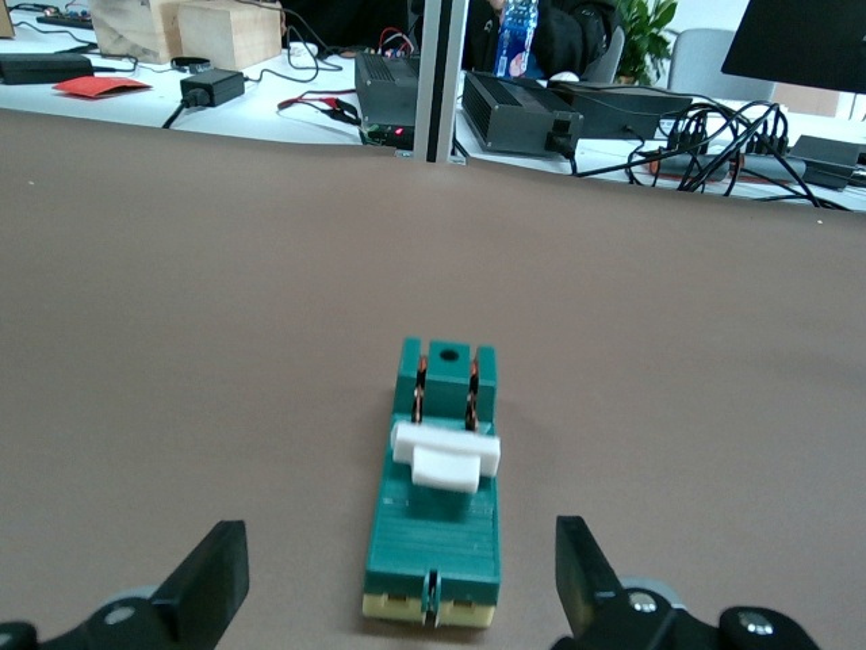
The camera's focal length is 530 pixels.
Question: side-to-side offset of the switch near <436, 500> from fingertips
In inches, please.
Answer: 0.4 inches to the right or so.

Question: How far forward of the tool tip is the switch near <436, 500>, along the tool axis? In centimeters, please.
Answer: Approx. 1.2 centimeters.

